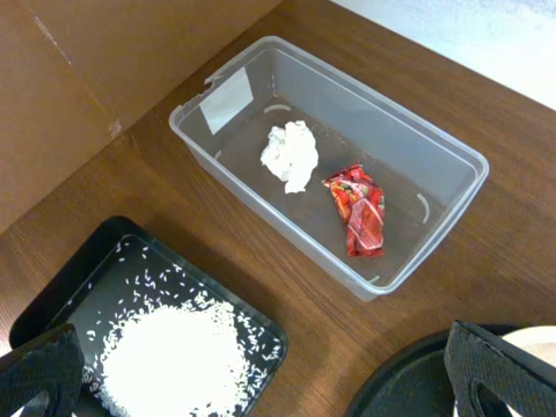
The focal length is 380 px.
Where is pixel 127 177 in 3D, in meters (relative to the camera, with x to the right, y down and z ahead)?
(-0.213, -0.043, 0.527)

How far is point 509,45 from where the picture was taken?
0.51 m

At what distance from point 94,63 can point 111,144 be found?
130 mm

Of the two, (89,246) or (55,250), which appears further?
(55,250)

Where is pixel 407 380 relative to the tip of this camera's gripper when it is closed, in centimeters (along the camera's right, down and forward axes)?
(13.6, 14.3, 29.3)

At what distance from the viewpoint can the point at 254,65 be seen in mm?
493

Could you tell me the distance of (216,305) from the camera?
0.43m

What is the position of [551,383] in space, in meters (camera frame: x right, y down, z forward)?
(0.046, 0.030, 0.064)

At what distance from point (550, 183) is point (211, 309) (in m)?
0.45

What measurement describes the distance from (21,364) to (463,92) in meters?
0.61

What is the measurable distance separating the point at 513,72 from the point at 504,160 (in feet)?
0.44

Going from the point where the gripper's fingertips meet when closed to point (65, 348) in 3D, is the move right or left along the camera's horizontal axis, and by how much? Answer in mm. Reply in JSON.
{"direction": "left", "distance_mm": 46}

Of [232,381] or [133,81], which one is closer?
[232,381]

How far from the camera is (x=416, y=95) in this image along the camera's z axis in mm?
554

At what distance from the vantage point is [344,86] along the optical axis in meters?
0.46

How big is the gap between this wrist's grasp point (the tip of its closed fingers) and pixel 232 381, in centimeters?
34.1

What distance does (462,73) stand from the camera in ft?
1.86

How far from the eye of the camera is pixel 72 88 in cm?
45.7

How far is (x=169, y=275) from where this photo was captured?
45.4cm

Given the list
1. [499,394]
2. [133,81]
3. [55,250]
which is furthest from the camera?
[133,81]

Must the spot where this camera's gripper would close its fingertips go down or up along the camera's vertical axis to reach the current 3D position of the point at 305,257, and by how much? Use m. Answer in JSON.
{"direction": "down", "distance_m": 0.025}

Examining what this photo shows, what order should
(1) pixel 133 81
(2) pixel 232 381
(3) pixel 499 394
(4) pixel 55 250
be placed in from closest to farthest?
(3) pixel 499 394
(2) pixel 232 381
(4) pixel 55 250
(1) pixel 133 81

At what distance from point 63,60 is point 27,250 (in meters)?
0.25

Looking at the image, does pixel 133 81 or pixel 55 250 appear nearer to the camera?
pixel 55 250

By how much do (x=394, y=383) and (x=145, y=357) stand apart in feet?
0.89

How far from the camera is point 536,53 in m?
0.49

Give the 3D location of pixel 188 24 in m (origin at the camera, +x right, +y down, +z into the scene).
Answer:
(-0.130, -0.264, 0.536)
